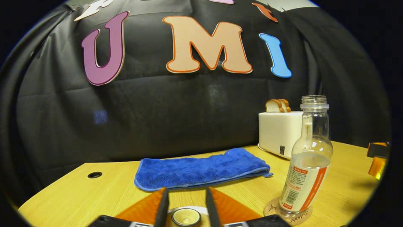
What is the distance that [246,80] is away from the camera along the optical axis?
1.672 ft

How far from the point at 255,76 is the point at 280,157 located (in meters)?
0.365

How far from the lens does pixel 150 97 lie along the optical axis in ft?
1.426

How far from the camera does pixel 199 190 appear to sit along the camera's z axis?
243 mm

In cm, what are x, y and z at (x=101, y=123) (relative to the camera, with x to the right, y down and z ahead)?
(-36.2, 2.9, 39.8)

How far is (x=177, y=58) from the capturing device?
1.398ft

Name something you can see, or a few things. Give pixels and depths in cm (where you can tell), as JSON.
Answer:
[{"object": "folded blue towel", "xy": [201, 172], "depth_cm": 26.8}, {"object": "coaster", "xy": [272, 210], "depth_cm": 14.2}, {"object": "bottle", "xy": [307, 162]}]

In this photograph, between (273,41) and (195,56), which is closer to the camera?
(195,56)

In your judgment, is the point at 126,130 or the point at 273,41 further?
the point at 273,41

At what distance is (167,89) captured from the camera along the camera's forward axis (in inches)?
17.53

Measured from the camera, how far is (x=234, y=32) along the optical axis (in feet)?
1.615

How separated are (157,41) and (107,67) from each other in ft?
0.687

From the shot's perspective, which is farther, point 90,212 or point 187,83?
point 187,83

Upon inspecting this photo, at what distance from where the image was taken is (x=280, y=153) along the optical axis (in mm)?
376

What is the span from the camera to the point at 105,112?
400 millimetres

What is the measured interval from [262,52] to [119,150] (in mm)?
768

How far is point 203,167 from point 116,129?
340 millimetres

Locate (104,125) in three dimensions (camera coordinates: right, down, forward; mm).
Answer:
(-348, 35, 402)
